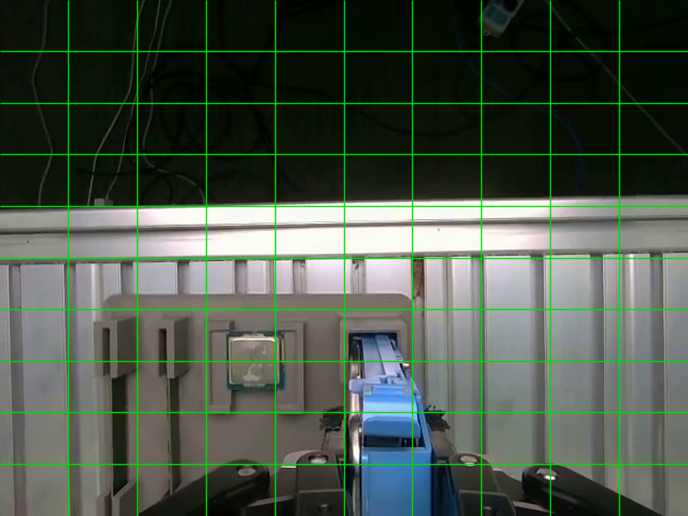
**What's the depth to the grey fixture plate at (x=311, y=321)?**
About 27.9 centimetres

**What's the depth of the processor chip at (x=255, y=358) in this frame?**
About 26.8 centimetres

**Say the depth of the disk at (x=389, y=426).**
About 13.2 centimetres

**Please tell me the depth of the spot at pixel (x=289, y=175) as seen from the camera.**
About 111.8 centimetres

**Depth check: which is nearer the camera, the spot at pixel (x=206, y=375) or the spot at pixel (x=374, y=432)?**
The spot at pixel (x=374, y=432)

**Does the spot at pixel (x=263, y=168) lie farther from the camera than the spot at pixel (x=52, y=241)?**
Yep

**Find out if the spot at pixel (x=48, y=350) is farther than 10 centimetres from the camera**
Yep

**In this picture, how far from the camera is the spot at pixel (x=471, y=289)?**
About 28.6 centimetres

